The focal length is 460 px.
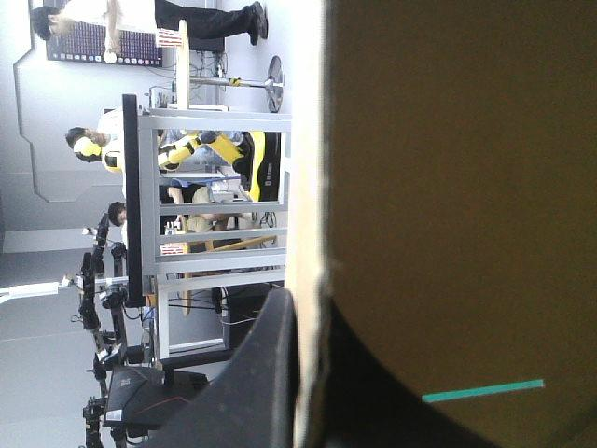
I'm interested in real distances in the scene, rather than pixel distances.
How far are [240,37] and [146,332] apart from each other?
116.58 inches

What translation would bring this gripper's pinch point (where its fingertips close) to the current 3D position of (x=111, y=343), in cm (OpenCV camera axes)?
(-58.2, 41.9, 135.4)

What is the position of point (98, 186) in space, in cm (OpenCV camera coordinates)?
(-186.7, -14.1, 441.5)

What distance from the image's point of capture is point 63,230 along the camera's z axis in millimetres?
4425

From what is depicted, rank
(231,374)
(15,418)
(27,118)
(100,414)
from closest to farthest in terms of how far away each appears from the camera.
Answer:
(231,374) < (100,414) < (15,418) < (27,118)

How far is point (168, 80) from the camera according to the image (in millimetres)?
4335

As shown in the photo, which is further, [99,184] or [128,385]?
[99,184]

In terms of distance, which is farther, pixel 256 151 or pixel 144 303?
pixel 256 151

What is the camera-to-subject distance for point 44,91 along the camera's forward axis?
4.052 meters

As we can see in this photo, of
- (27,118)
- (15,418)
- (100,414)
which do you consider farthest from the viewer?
(27,118)

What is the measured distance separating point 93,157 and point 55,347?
1.416m

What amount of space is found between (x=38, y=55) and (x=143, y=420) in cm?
375.8

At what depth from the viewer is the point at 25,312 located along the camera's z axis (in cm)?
352.2

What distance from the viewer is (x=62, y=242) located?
4.454 meters

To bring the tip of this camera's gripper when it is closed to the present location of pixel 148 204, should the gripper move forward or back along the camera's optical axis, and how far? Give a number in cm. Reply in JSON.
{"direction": "forward", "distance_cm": 122.3}

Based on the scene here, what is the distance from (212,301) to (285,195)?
0.825 m

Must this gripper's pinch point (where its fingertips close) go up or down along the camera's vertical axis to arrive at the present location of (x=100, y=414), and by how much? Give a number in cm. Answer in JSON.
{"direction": "down", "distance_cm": 56.3}

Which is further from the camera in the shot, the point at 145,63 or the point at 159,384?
the point at 145,63

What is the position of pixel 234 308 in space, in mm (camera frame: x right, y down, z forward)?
(-259, 464, 1990)

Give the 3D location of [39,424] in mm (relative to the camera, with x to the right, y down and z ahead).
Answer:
(-1464, 1283, 2674)

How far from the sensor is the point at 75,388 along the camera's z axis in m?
2.933

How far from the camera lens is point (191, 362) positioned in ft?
4.571

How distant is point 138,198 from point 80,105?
3.327m

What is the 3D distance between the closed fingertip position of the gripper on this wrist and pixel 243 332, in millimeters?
1899

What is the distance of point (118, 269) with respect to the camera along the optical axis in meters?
1.611

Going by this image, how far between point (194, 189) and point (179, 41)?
2.986 feet

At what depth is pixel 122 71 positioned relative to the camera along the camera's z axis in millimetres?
4190
